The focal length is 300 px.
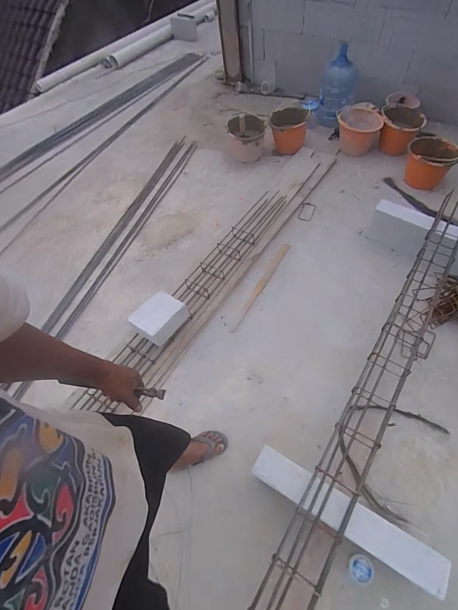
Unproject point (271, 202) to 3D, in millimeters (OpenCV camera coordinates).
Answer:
(313, -724, 2059)

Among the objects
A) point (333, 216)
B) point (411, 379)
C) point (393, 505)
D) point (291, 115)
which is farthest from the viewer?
point (291, 115)

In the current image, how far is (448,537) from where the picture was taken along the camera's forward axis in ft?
3.504

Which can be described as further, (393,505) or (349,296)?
(349,296)

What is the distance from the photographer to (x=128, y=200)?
2591 mm

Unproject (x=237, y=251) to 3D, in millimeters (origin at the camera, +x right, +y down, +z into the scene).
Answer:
(67, -333, 1817)

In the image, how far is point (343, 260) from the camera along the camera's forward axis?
1.830m

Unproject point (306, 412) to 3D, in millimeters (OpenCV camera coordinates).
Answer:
(363, 483, 1313)

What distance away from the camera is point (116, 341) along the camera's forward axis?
5.695ft

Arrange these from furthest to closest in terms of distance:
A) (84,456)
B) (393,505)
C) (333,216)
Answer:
(333,216)
(393,505)
(84,456)

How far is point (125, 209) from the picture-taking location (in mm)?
2535

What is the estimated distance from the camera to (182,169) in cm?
265.6

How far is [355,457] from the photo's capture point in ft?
3.666

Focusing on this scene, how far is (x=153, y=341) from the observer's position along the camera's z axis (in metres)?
1.461

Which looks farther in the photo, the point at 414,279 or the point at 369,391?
the point at 414,279

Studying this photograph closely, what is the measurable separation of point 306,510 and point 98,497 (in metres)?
0.835

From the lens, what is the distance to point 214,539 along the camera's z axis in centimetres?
110.6

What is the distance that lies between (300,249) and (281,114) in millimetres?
1368

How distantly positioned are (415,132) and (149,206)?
210.9 centimetres

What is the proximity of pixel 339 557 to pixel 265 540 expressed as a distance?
264 mm

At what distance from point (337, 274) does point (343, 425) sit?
101.5 cm

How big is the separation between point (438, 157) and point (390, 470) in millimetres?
1991

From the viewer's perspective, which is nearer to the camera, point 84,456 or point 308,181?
point 84,456
